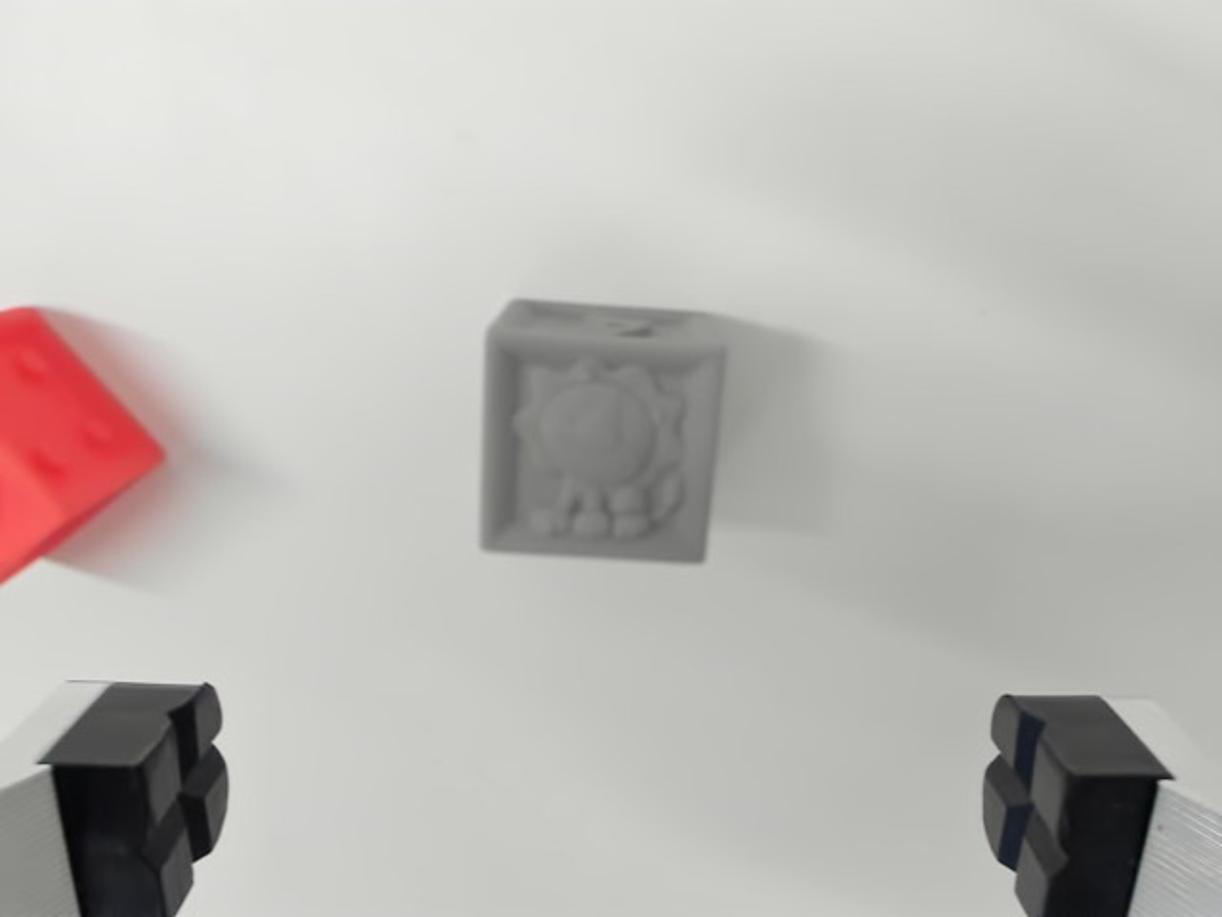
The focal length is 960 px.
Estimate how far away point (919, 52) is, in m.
0.25
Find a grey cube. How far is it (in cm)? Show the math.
Position in the image: (604, 392)
Opposite edges: (486, 423), (716, 437)
Span in the image = √((716 - 486)² + (437 - 423)²) = 230 px
Real span ≈ 5.3 cm
Distance from the camera = focal length × real span / span in the image = 960 × 5.3 / 230 = 22.1 cm
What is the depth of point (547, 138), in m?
0.25
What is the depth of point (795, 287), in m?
0.26
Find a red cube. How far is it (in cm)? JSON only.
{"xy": [73, 449], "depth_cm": 24.3}
